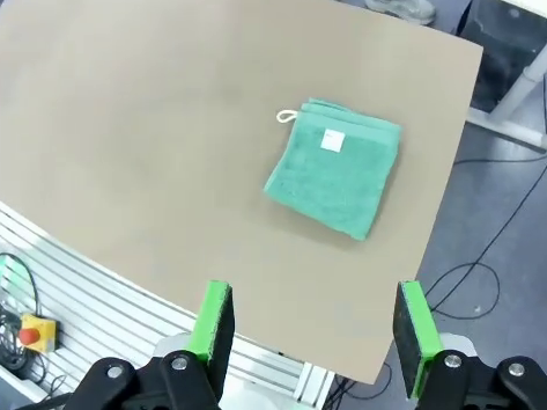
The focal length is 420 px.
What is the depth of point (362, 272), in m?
0.630
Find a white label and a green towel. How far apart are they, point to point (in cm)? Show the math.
White label: at (332, 141), depth: about 65.1 cm
Green towel: at (330, 176), depth: about 63.5 cm
Gap across the image: about 5.4 cm
Depth gap = 65.1 - 63.5 = 1.6 cm
Distance = sqrt(gap across the image^2 + depth gap^2) = sqrt(5.4^2 + 1.6^2) = 5.6 cm
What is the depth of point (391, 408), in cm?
139.7
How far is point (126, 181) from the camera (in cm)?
69.6
